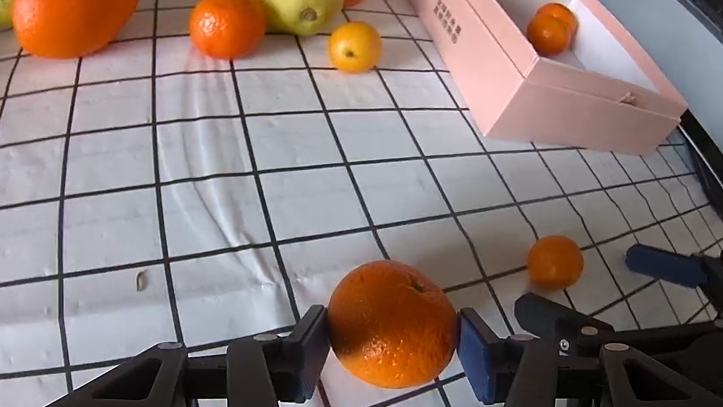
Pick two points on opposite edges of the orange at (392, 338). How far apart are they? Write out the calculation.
Physical size ≈ 4.1 cm
Edge pixels: (392, 261), (392, 388)
Size in pixels = 388 - 261 = 127 px
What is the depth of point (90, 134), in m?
0.177
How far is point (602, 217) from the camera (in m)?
0.273
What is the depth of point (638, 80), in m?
0.350
